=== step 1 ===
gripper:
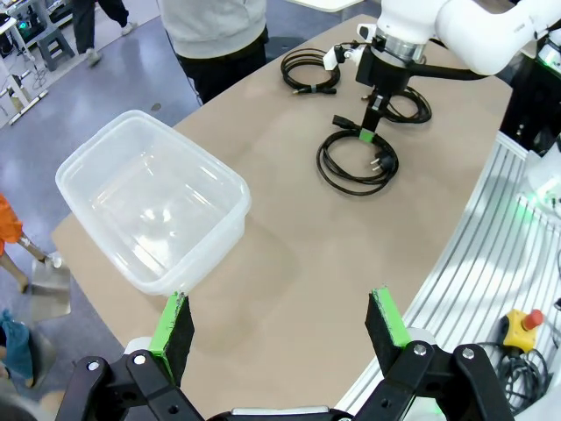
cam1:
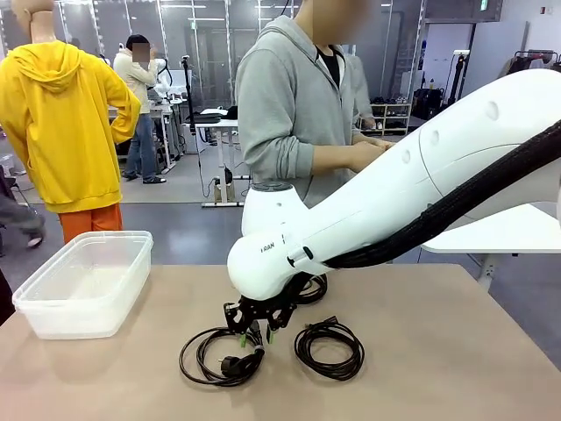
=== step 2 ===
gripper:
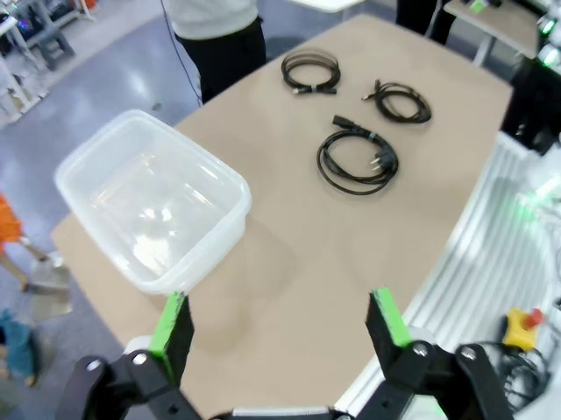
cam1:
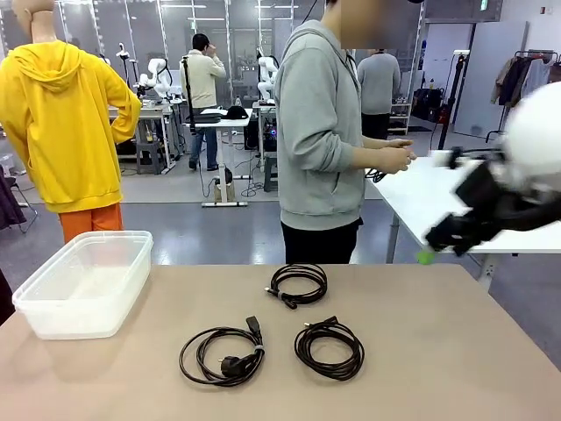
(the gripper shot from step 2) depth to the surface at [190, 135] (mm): 654
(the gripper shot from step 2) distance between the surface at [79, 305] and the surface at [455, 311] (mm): 1626
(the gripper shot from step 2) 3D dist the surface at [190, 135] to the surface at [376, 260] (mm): 456
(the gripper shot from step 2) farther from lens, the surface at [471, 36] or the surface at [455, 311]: surface at [471, 36]
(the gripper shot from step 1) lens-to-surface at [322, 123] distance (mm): 661
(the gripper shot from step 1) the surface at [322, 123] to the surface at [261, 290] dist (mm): 380
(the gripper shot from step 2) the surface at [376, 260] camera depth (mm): 500
